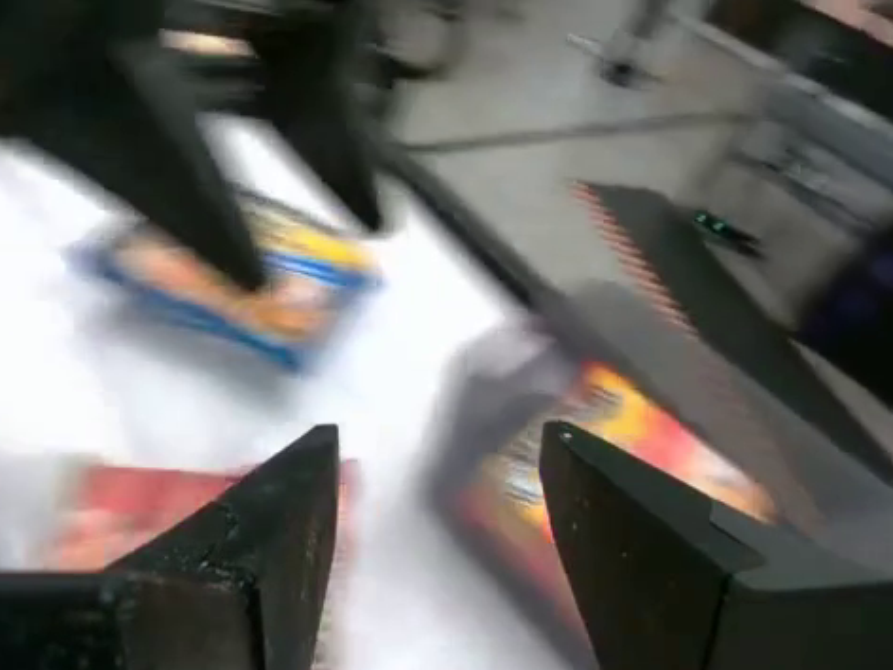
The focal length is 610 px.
Distance of the blue-and-yellow packet at x=277, y=320 from the gripper fingertips?

21.1 centimeters.

